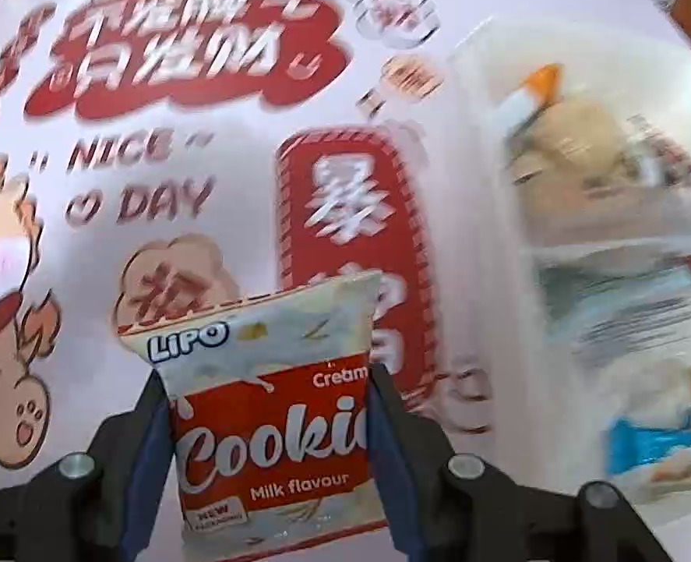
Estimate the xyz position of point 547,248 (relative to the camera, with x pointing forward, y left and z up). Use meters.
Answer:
(0.198, -0.090, 0.013)

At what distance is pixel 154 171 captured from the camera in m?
0.33

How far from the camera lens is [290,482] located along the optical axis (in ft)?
0.34

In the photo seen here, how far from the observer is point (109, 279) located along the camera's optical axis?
0.29 m

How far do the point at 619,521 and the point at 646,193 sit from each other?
0.20 m

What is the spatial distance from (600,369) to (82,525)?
0.25m

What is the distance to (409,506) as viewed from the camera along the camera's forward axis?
3.08 inches

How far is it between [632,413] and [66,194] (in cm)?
42.1

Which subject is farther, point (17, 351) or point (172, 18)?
point (172, 18)

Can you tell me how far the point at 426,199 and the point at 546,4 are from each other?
34.2 centimetres

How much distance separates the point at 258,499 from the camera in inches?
4.07

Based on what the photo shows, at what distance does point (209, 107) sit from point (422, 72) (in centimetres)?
18.5

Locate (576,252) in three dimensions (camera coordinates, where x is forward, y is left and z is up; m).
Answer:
(0.194, -0.103, 0.011)

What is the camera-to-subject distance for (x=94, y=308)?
278 millimetres

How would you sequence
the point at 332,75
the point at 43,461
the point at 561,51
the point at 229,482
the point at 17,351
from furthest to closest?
the point at 332,75 → the point at 561,51 → the point at 17,351 → the point at 43,461 → the point at 229,482

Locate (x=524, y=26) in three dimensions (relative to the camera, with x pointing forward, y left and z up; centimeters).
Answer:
(28.6, -13.4, 17.4)

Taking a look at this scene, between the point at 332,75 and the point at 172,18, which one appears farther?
the point at 172,18

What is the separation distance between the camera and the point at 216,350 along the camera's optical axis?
0.10 metres

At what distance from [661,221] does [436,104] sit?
219mm

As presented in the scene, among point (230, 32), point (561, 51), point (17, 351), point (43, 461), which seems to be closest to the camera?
point (43, 461)

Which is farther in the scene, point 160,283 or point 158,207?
point 158,207

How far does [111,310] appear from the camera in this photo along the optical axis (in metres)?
0.28

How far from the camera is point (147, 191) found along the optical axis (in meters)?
0.32
